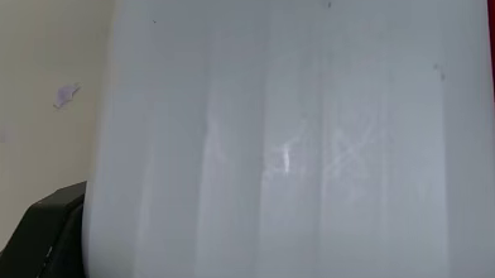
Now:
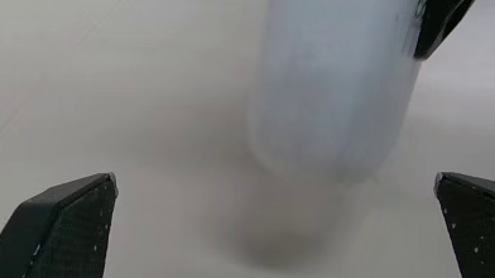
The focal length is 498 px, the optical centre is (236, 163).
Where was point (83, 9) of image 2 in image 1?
out of view
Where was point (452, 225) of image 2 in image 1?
on the gripper
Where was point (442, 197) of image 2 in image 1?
on the gripper
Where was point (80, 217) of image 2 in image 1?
on the gripper
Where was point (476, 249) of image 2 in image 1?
on the gripper
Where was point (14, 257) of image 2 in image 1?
on the gripper
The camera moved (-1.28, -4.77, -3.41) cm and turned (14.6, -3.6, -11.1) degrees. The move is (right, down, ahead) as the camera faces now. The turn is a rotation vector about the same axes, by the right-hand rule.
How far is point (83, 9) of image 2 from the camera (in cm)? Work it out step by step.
Match in image 1: out of view, so can't triangulate
Depth ≈ 35.4 cm
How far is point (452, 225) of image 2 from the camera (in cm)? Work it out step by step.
Match in image 1: it moves with the camera, so can't triangulate
Depth ≈ 9.8 cm
